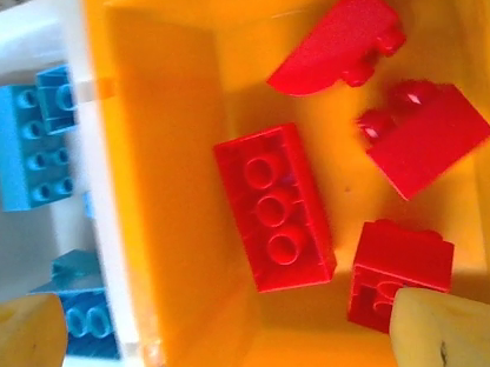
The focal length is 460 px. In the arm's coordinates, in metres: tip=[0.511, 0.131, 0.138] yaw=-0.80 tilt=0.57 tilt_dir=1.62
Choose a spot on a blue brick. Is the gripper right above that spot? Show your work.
Blue brick: pixel (32, 158)
Going straight down, the gripper lands at: (340, 202)
Error right in the picture: about -0.147 m
Error up in the picture: about 0.017 m
Picture right, in the arm's axes = (cos(yaw), sin(yaw)) = (cos(-0.80), sin(-0.80)) = (0.697, -0.717)
Picture up, in the arm's axes = (-sin(yaw), cos(yaw)) = (0.717, 0.697)
Move = error right * picture right + error up * picture up = -0.147 * (0.697, -0.717) + 0.017 * (0.717, 0.697) = (-0.090, 0.117) m
Target = tip + move = (0.511, 0.131) + (-0.090, 0.117) = (0.421, 0.248) m
Length of the move = sqrt((-0.090)^2 + 0.117^2) = 0.148 m
Lined up (within 0.02 m)? 0.148 >= 0.02, so no
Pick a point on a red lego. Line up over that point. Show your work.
Red lego: pixel (275, 201)
Going straight down, the gripper lands at: (340, 202)
Error right in the picture: about -0.023 m
Error up in the picture: about 0.002 m
Picture right, in the arm's axes = (cos(yaw), sin(yaw)) = (cos(-0.80), sin(-0.80)) = (0.697, -0.717)
Picture up, in the arm's axes = (-sin(yaw), cos(yaw)) = (0.717, 0.697)
Move = error right * picture right + error up * picture up = -0.023 * (0.697, -0.717) + 0.002 * (0.717, 0.697) = (-0.015, 0.018) m
Target = tip + move = (0.511, 0.131) + (-0.015, 0.018) = (0.496, 0.149) m
Length of the move = sqrt((-0.015)^2 + 0.018^2) = 0.023 m
Already lined up (within 0.02 m)? 0.023 >= 0.02, so no
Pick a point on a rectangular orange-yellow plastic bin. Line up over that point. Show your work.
Rectangular orange-yellow plastic bin: pixel (191, 28)
Going straight down, the gripper lands at: (340, 202)
Error right in the picture: about -0.054 m
Error up in the picture: about 0.073 m
Picture right, in the arm's axes = (cos(yaw), sin(yaw)) = (cos(-0.80), sin(-0.80)) = (0.697, -0.717)
Picture up, in the arm's axes = (-sin(yaw), cos(yaw)) = (0.717, 0.697)
Move = error right * picture right + error up * picture up = -0.054 * (0.697, -0.717) + 0.073 * (0.717, 0.697) = (0.015, 0.090) m
Target = tip + move = (0.511, 0.131) + (0.015, 0.090) = (0.526, 0.221) m
Length of the move = sqrt(0.015^2 + 0.090^2) = 0.091 m
Already lined up (within 0.02 m)? 0.091 >= 0.02, so no
